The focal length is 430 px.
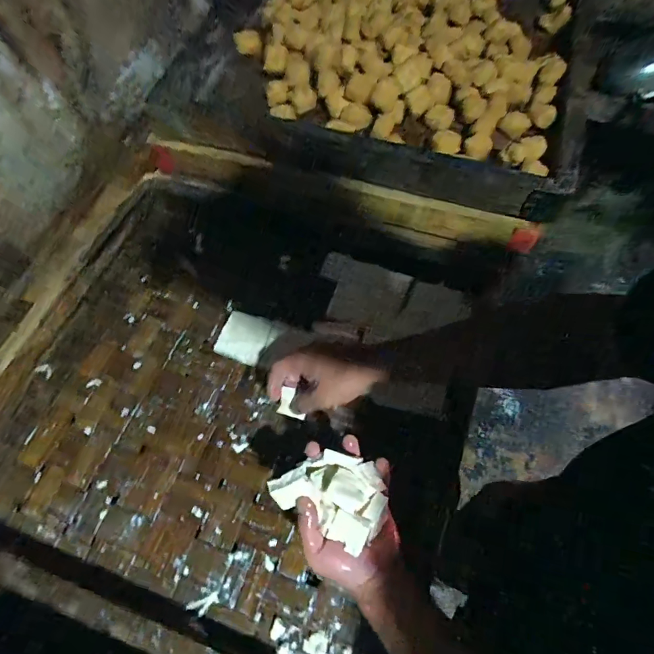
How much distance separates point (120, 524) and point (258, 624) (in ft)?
0.669

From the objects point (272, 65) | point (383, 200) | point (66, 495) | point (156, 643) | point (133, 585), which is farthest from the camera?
point (272, 65)

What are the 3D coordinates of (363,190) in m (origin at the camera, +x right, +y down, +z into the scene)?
(0.051, -0.193, 0.643)

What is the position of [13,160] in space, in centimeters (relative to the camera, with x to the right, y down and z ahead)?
(-61.5, -32.1, 84.6)

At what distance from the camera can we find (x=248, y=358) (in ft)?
1.980

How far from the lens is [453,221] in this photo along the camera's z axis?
63.5cm

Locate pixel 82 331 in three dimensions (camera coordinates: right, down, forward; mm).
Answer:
(-361, 10, 616)

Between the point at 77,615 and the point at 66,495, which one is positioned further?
the point at 66,495

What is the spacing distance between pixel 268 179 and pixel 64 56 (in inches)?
23.85

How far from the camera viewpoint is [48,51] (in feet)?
2.863

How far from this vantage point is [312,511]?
39.5cm

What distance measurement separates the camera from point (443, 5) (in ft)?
2.801

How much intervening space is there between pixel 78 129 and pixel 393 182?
0.735 m

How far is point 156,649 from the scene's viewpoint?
38.3 centimetres

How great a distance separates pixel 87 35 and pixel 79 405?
835 mm

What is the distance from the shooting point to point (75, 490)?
1.664 feet

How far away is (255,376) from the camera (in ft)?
1.959

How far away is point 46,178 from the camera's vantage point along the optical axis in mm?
908

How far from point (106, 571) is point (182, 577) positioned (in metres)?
0.088

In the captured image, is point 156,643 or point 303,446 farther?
point 303,446

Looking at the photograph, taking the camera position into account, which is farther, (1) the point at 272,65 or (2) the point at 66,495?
(1) the point at 272,65

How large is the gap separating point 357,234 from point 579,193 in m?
0.298

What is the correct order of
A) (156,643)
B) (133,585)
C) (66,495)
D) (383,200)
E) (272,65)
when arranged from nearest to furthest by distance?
1. (156,643)
2. (133,585)
3. (66,495)
4. (383,200)
5. (272,65)
